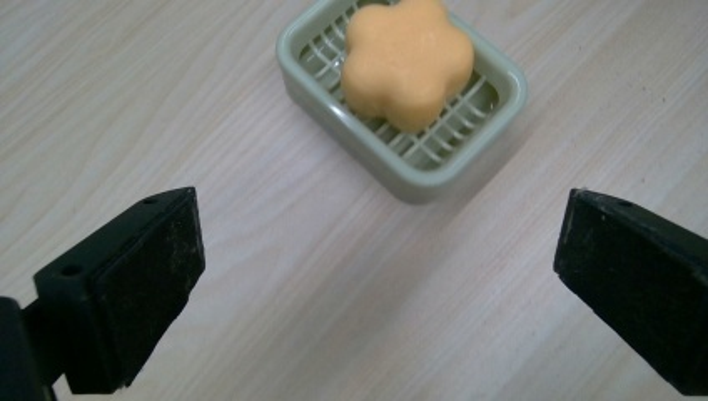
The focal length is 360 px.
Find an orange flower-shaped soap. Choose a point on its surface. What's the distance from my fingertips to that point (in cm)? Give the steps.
Where the fingertips would meet: pixel (386, 207), depth ≈ 11.2 cm
Orange flower-shaped soap: pixel (404, 62), depth ≈ 17.1 cm
Forward = object depth - fingertip depth = 17.1 - 11.2 = 5.9 cm
Right of the fingertips ≈ 1.4 cm
Down from the fingertips ≈ -6.7 cm
Distance = √(forward² + right² + down²) = √(5.9² + 1.4² + (-6.7)²) = 9.0 cm
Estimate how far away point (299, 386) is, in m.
0.18
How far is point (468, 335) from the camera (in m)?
0.19
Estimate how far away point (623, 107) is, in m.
0.21
